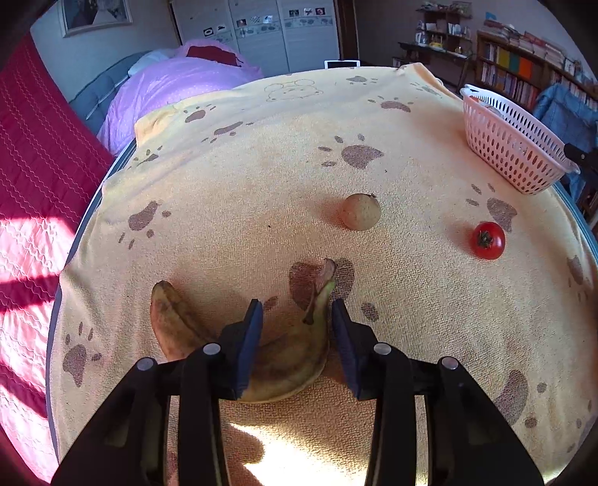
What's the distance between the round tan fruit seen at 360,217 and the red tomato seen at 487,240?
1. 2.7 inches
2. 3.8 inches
2
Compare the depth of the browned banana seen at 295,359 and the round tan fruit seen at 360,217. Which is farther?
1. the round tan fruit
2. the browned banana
1
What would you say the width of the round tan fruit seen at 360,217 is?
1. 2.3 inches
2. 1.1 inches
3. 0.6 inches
2
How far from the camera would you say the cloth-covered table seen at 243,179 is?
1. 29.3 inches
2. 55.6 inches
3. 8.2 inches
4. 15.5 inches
3
